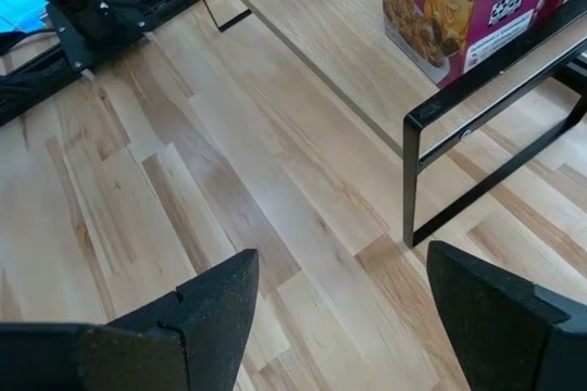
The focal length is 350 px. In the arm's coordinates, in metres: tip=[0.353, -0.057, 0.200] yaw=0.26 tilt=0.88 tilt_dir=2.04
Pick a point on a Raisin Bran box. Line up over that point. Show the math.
Raisin Bran box: pixel (448, 33)
Spot straight below the gripper: (383, 335)
Error right in the image ≈ 0.051 m
Error up in the image ≈ 0.110 m
Image right, in the arm's axes = (cos(yaw), sin(yaw)) = (cos(0.26), sin(0.26)) = (0.966, 0.257)
Image up, in the arm's axes = (-sin(yaw), cos(yaw)) = (-0.257, 0.966)
Move = error right × image right + error up × image up = 0.051 × (0.966, 0.257) + 0.110 × (-0.257, 0.966) = (0.021, 0.119) m
Goal = tip + move = (0.353, -0.057) + (0.021, 0.119) = (0.374, 0.062) m
Distance to move = √(0.021² + 0.119²) = 0.121 m
Lined up already (within 0.02 m)? 0.121 ≥ 0.02, so no
